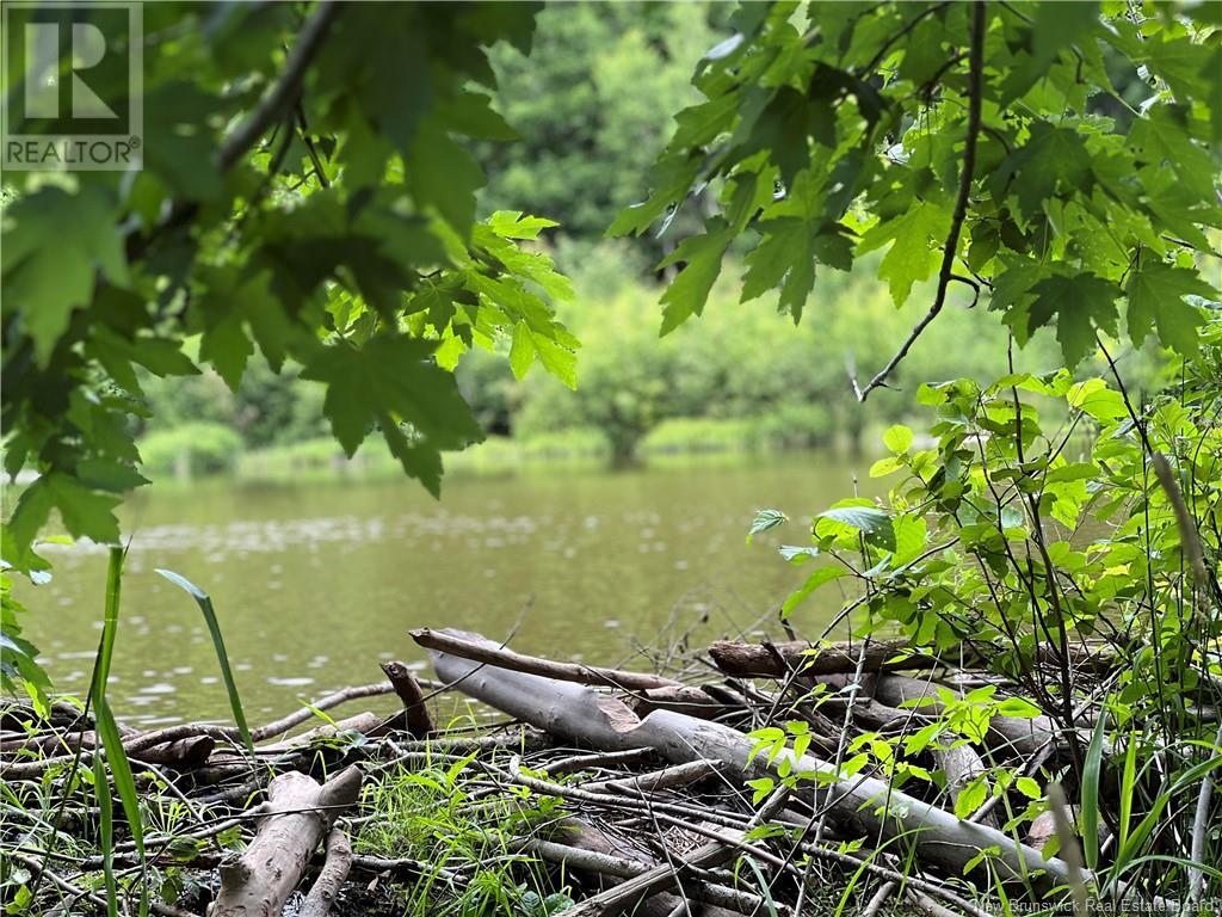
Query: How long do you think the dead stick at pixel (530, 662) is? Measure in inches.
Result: My estimate is 25.9 in.
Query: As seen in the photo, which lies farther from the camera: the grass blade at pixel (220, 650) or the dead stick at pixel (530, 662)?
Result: The dead stick is more distant.
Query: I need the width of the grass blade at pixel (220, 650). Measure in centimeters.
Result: Best guess: 1.3 cm.
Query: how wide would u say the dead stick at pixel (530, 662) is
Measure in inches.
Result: I'd say 1.6 in.
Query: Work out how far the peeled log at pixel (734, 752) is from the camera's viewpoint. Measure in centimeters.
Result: Estimated at 411.4 cm.
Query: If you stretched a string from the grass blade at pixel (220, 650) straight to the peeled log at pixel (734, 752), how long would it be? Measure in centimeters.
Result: Straight line: 125.1 cm.
